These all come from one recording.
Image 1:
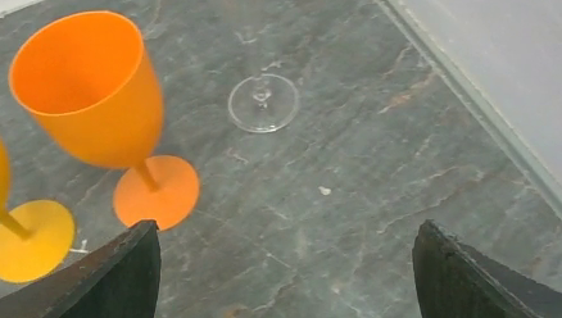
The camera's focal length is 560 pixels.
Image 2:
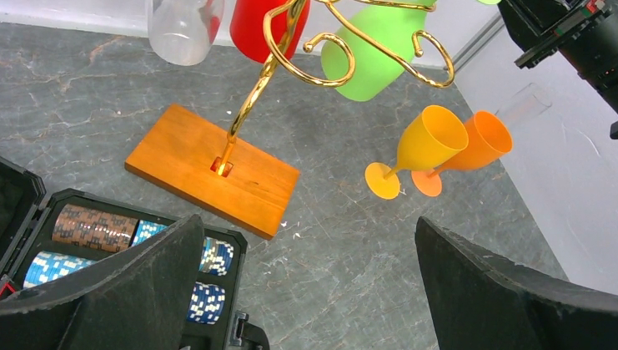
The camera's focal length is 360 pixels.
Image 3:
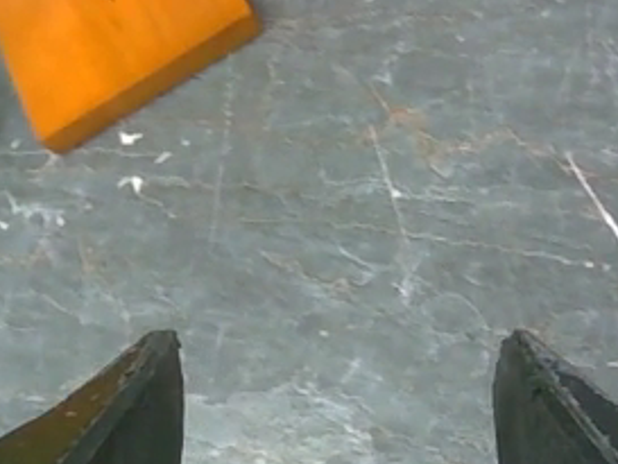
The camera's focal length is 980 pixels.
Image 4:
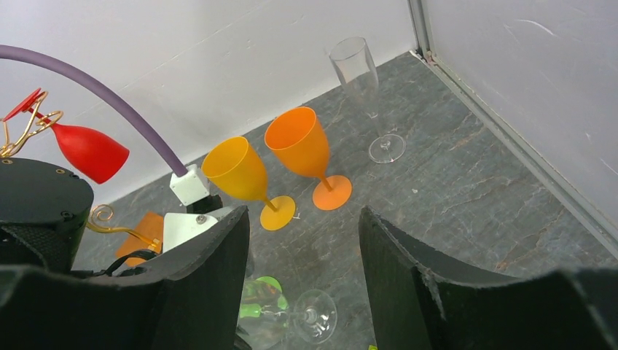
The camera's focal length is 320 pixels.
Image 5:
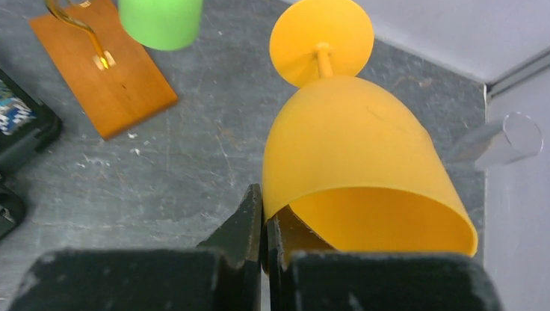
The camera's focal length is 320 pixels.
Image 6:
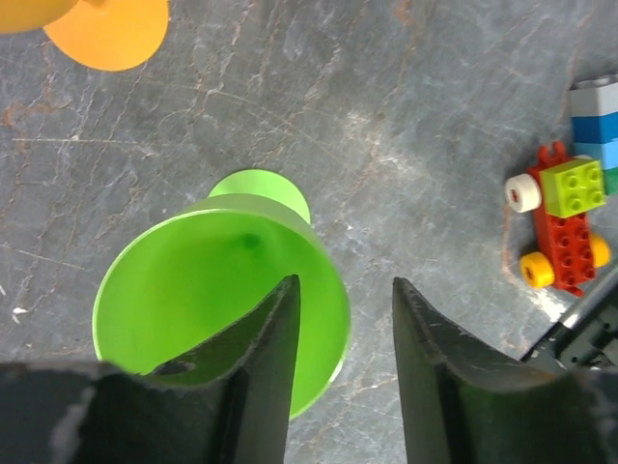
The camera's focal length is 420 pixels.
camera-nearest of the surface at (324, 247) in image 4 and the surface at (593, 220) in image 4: The surface at (593, 220) in image 4.
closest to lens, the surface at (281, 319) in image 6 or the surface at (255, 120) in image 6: The surface at (281, 319) in image 6.
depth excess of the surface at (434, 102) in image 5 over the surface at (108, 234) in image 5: 209 mm.
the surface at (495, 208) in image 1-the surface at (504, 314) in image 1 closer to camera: The surface at (504, 314) in image 1.
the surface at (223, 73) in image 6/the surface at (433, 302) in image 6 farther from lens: The surface at (433, 302) in image 6.
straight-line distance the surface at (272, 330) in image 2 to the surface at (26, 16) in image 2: 556 mm.
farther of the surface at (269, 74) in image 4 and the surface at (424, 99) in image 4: The surface at (269, 74) in image 4.
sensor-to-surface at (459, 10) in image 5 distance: 570 mm.
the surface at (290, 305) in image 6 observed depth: 122 mm.
